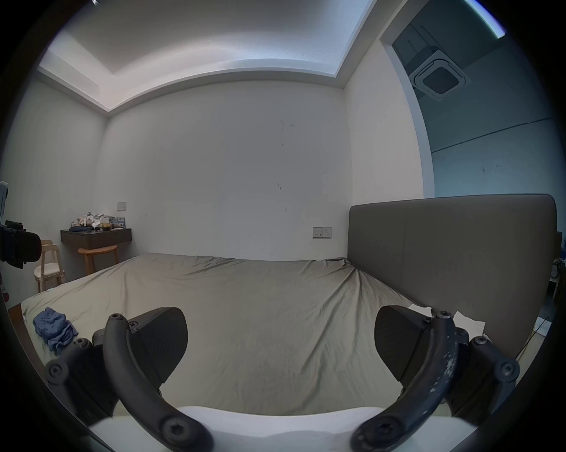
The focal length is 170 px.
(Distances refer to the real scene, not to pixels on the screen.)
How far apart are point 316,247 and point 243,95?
5.496 feet

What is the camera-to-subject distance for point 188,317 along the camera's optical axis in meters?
0.526

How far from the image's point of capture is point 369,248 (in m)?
1.062

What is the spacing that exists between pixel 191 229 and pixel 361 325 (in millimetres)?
1469

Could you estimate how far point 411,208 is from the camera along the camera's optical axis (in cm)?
65.8

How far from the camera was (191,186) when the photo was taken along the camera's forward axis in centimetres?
136.2

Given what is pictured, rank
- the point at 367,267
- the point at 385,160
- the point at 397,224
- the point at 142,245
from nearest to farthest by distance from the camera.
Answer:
the point at 397,224 < the point at 385,160 < the point at 367,267 < the point at 142,245

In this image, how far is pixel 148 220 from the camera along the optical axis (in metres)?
1.346

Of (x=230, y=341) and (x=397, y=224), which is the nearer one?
(x=230, y=341)

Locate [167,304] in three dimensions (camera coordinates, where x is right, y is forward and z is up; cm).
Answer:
(-51.7, 58.2, -35.2)

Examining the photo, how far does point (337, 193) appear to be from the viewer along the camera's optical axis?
1455 mm

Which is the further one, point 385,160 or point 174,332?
point 385,160

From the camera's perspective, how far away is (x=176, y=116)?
1290mm

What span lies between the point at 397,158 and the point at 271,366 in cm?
117.9

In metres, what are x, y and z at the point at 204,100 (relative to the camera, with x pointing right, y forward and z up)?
(-0.829, 1.304, 1.321)

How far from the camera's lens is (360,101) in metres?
1.121

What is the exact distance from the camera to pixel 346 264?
1.339m

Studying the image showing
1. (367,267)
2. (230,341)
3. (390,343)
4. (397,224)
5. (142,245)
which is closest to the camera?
(390,343)

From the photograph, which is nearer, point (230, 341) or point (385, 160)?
point (230, 341)

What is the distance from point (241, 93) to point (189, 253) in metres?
1.685

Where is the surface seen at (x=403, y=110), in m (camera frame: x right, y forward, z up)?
(0.720, 0.669, 0.699)

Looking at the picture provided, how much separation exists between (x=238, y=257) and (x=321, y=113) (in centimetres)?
160.2

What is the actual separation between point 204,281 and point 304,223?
92.5 cm
